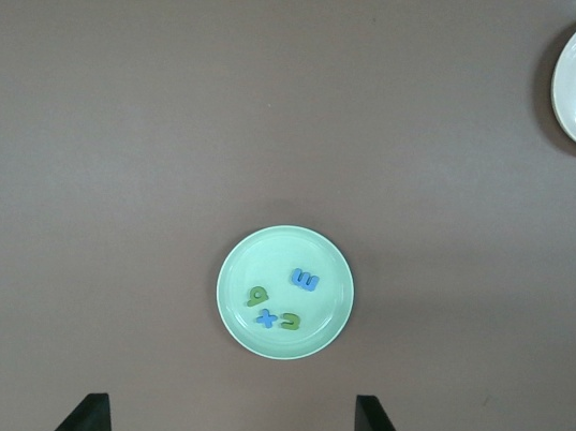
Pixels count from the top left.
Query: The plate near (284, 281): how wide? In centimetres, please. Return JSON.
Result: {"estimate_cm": 19.9}
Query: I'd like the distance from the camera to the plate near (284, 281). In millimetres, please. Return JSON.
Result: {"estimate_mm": 626}
